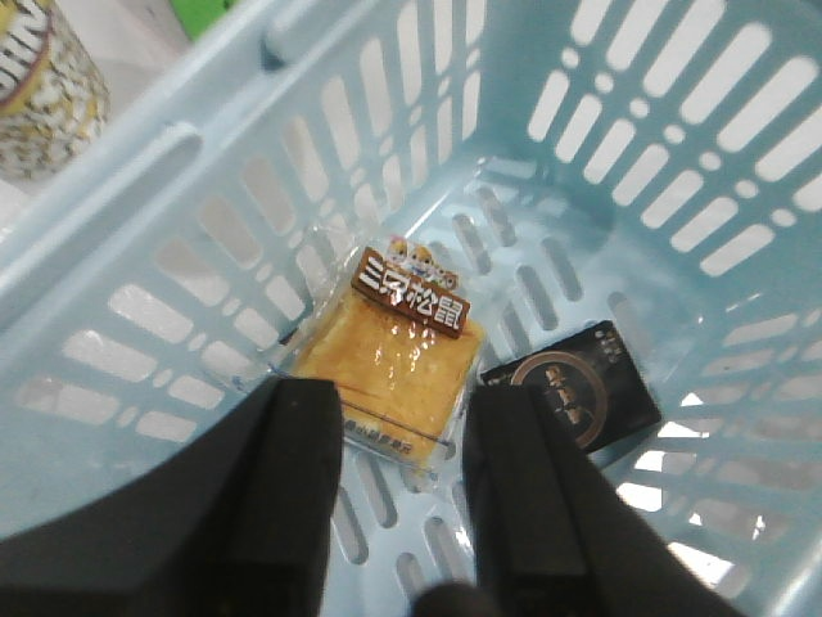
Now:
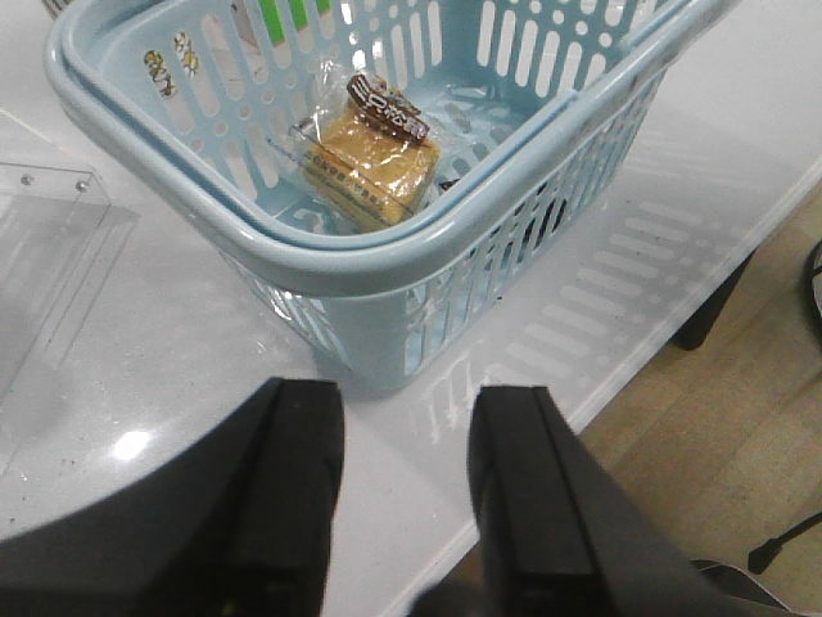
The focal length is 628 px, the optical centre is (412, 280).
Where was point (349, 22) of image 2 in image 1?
[350, 165]
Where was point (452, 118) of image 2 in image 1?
[487, 215]
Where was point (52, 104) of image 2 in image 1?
out of view
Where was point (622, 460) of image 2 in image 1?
hidden
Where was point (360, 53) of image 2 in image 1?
[364, 187]
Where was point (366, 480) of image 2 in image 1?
out of view
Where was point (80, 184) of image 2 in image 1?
out of view
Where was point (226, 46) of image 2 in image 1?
[154, 300]
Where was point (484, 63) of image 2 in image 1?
[539, 138]
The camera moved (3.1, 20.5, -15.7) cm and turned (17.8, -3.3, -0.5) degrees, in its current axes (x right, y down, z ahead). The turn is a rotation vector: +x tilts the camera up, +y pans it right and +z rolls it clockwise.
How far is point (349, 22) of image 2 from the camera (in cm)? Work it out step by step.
Match in image 1: (350, 165)
Lens distortion: small
With the camera's turn undone = (350, 165) rotated by (-17.8, 3.3, 0.5) degrees = (387, 362)
Shift in y = 362 - 22 = 340 px
Pixels from centre = 362 - 280 = 82 px
Depth = (focal length * move down - pixels from centre * move ahead) / shift = (628 * 20.5 - 82 * (-15.7)) / 340 = (12874 - (-1287.4)) / 340 = 14161.4 / 340 = 41.7 cm
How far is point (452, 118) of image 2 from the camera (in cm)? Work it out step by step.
Match in image 1: (487, 215)
Lens distortion: small
With the camera's turn undone = (487, 215) rotated by (-17.8, 3.3, 0.5) degrees = (526, 413)
Shift in y = 413 - 118 = 295 px
Pixels from centre = 413 - 280 = 133 px
Depth = (focal length * move down - pixels from centre * move ahead) / shift = (628 * 20.5 - 133 * (-15.7)) / 295 = (12874 - (-2088.1)) / 295 = 14962.1 / 295 = 50.7 cm
